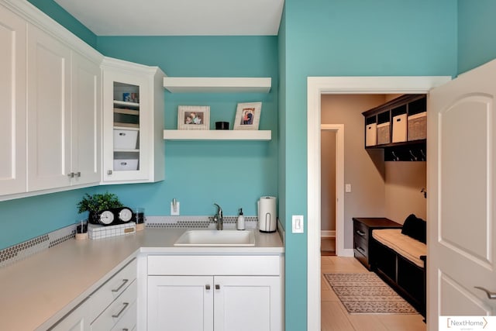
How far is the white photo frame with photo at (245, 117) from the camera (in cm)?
235.5
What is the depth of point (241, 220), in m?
2.334
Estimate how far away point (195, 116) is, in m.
2.389
